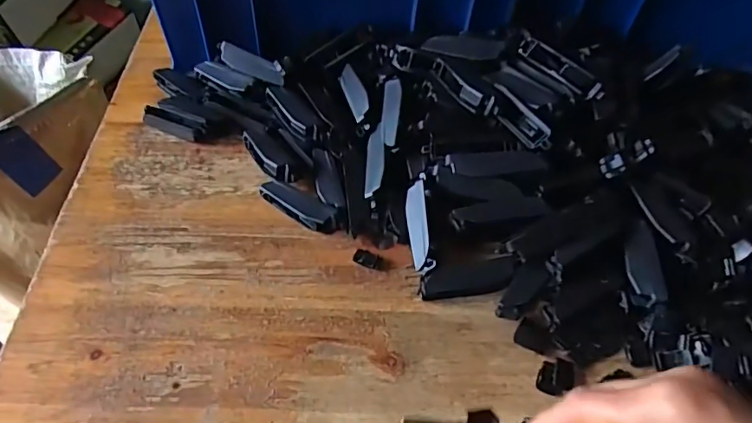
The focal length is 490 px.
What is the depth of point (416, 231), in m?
0.353
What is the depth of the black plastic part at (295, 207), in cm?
39.0
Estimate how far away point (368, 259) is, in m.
0.364
